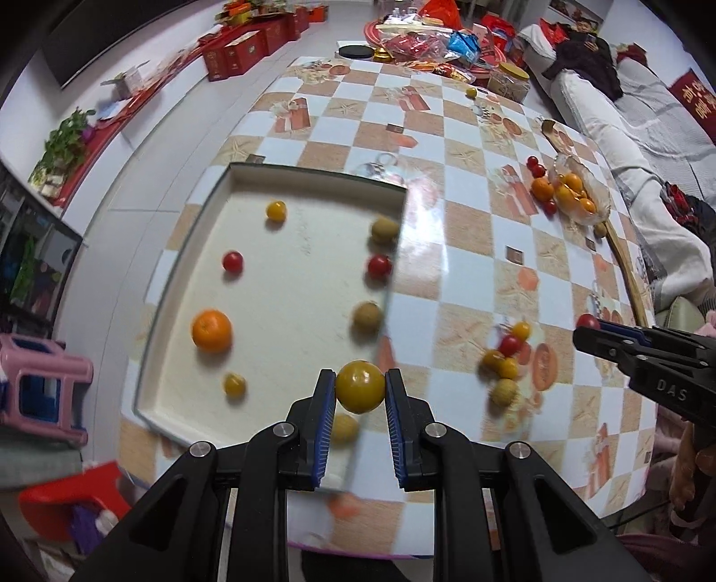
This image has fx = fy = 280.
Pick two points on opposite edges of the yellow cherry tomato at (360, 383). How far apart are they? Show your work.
Actual span ≈ 2.4 cm
Edge pixels: (360, 360), (360, 414)
Span in pixels = 414 − 360 = 54 px
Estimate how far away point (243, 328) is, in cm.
24.3
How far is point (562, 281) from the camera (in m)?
0.29
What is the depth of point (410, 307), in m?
0.27
